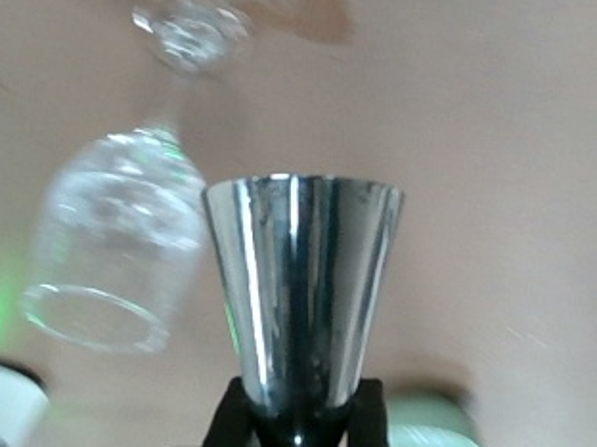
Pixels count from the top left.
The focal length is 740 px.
Q: Find the depth of point column 215, row 104.
A: Maybe 504 millimetres.
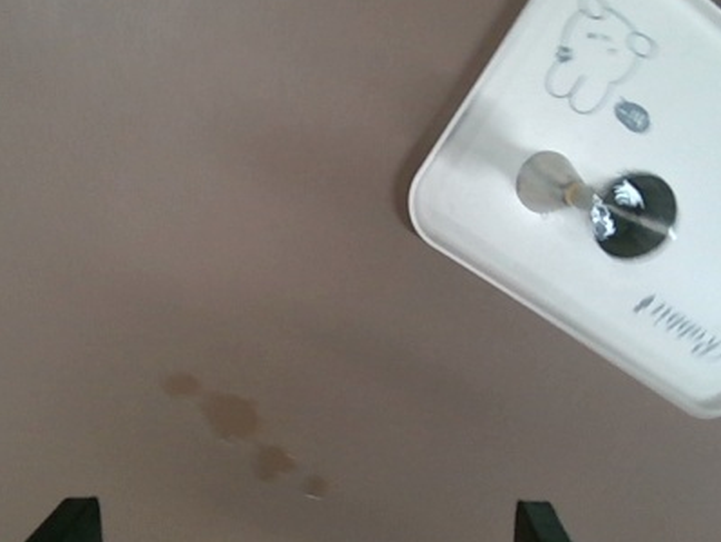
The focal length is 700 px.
Q: Find the depth of point column 111, row 80.
A: Maybe 417 millimetres.
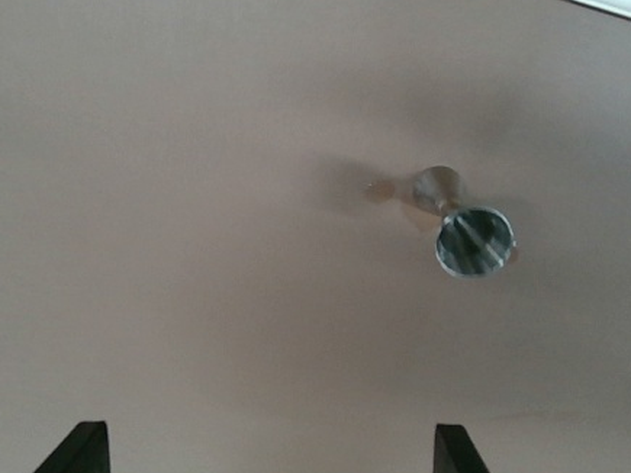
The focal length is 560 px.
Q: Find the depth of point column 395, row 248.
A: Maybe 476 millimetres.
